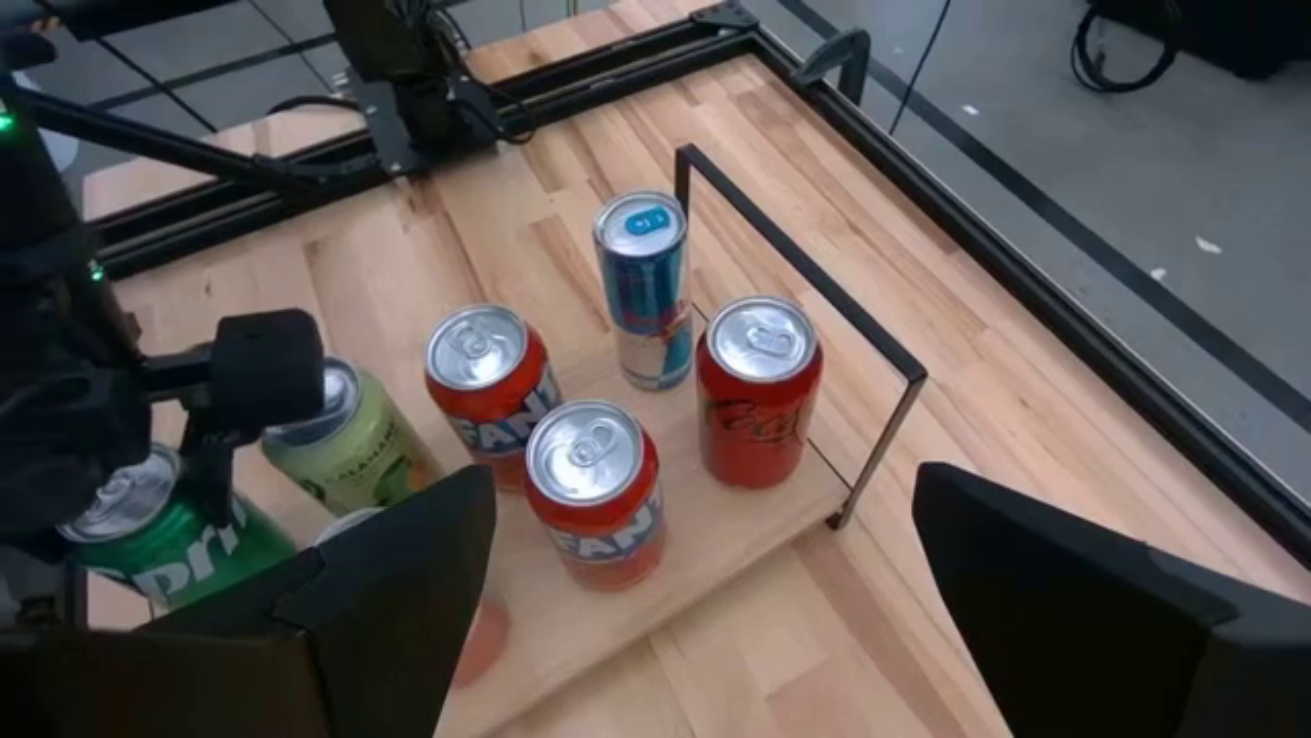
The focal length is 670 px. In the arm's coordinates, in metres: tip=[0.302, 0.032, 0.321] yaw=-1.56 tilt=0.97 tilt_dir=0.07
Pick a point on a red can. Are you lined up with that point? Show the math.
Red can: pixel (758, 390)
Spot straight below the gripper: (719, 731)
Gap right in the picture ≈ 0.026 m
Gap up in the picture ≈ 0.131 m
Picture right, in the arm's axes = (cos(yaw), sin(yaw)) = (cos(-1.56), sin(-1.56)) = (0.011, -1.000)
Picture up, in the arm's axes = (-sin(yaw), cos(yaw)) = (1.000, 0.011)
Move = gap right × picture right + gap up × picture up = 0.026 × (0.011, -1.000) + 0.131 × (1.000, 0.011) = (0.131, -0.025) m
New position = tip + move = (0.302, 0.032) + (0.131, -0.025) = (0.433, 0.007) m
Length of the move = √(0.131² + (-0.025)²) = 0.133 m
Lined up (within 0.02 m)? 0.133 ≥ 0.02, so no
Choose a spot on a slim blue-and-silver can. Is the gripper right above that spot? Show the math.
Slim blue-and-silver can: pixel (646, 290)
Spot straight below the gripper: (719, 731)
Gap right in the picture ≈ -0.030 m
Gap up in the picture ≈ 0.207 m
Picture right, in the arm's axes = (cos(yaw), sin(yaw)) = (cos(-1.56), sin(-1.56)) = (0.011, -1.000)
Picture up, in the arm's axes = (-sin(yaw), cos(yaw)) = (1.000, 0.011)
Move = gap right × picture right + gap up × picture up = -0.030 × (0.011, -1.000) + 0.207 × (1.000, 0.011) = (0.207, 0.032) m
New position = tip + move = (0.302, 0.032) + (0.207, 0.032) = (0.509, 0.064) m
Length of the move = √(0.207² + 0.032²) = 0.209 m
Lined up (within 0.02 m)? 0.209 ≥ 0.02, so no
